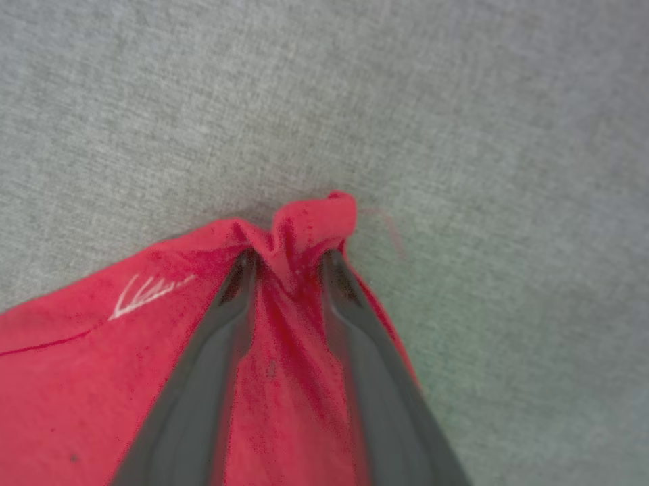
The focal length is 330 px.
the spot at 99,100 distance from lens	71 millimetres
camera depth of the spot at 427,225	90 millimetres
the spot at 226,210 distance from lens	81 millimetres
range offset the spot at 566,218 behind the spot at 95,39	28 millimetres
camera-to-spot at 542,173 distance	92 millimetres
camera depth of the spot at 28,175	72 millimetres
